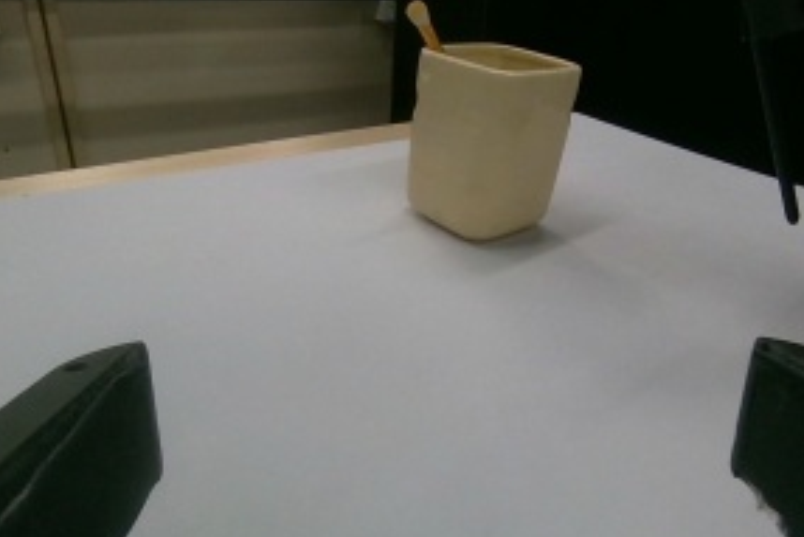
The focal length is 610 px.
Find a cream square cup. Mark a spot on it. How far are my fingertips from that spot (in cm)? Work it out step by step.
Where the fingertips would meet: pixel (437, 364), depth ≈ 11.4 cm
Cream square cup: pixel (498, 91), depth ≈ 34.9 cm
Forward = object depth - fingertip depth = 34.9 - 11.4 = 23.5 cm
Right of the fingertips ≈ 5.5 cm
Down from the fingertips ≈ -14.1 cm
Total distance = √(forward² + right² + down²) = √(23.5² + 5.5² + (-14.1)²) = 28.0 cm
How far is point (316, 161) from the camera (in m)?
0.512
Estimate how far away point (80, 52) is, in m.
1.315
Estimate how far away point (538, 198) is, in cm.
41.4
